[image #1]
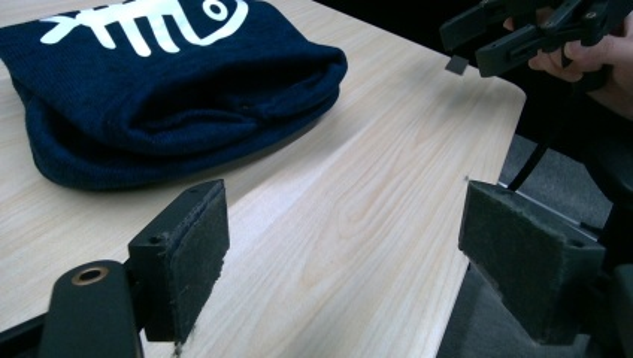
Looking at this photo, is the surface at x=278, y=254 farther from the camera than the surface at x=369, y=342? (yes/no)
yes
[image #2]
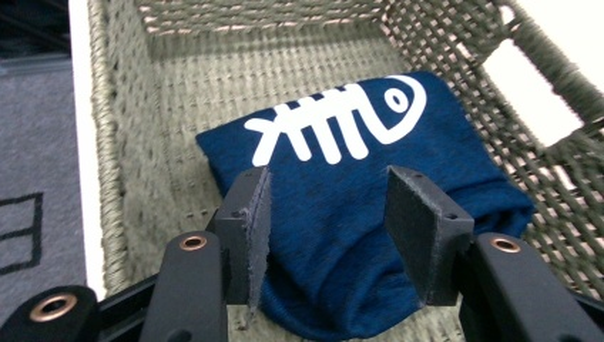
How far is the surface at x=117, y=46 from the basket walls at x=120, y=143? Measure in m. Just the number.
0.069
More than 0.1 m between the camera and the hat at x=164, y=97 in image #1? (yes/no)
yes
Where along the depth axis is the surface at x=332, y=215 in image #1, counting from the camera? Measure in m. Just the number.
0.201
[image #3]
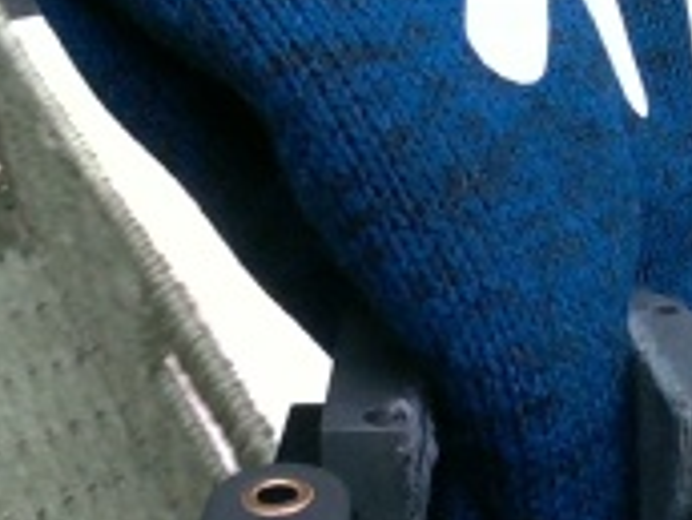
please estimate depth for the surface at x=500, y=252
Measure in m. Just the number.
0.079
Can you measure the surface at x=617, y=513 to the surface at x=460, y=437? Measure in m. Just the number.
0.018
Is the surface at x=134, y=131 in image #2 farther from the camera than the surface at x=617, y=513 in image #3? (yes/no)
yes
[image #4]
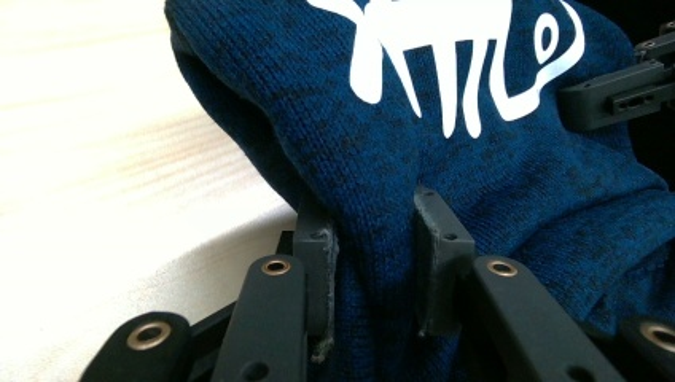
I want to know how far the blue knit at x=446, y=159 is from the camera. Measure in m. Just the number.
0.112
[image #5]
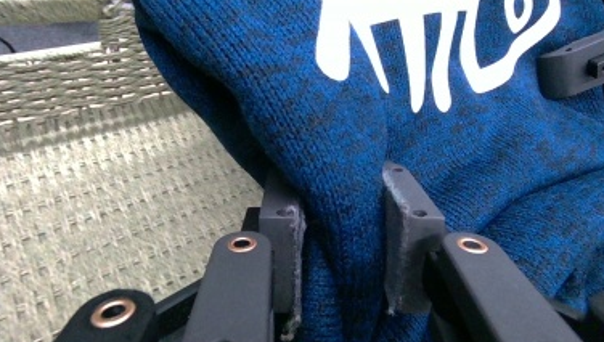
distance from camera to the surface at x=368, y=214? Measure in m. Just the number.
0.086
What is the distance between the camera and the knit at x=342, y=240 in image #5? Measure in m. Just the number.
0.085
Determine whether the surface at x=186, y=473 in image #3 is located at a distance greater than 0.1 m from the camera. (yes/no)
yes
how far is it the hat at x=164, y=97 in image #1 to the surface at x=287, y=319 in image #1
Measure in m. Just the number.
0.128
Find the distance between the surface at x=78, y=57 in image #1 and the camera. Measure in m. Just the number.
0.193
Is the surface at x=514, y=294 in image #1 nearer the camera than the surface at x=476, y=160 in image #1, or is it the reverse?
surface at x=514, y=294 in image #1
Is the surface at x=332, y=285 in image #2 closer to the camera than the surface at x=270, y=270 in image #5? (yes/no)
no
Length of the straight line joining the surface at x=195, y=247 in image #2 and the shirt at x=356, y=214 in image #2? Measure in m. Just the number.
0.137
